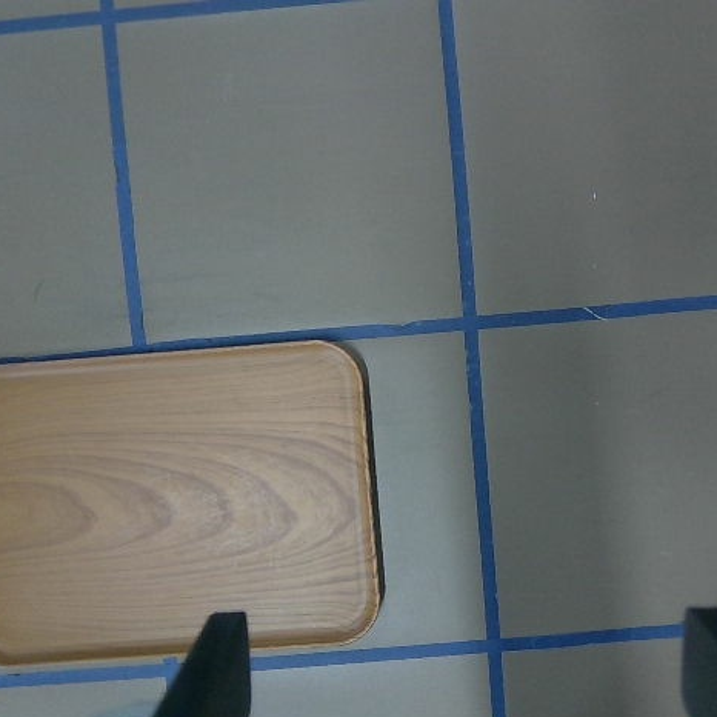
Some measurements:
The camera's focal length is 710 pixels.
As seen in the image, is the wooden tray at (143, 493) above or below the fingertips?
above
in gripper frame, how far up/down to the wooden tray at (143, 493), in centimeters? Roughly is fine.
down: 7
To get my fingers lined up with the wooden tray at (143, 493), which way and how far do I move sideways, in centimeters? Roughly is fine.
left: 21
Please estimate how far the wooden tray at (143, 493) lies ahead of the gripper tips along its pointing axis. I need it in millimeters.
361
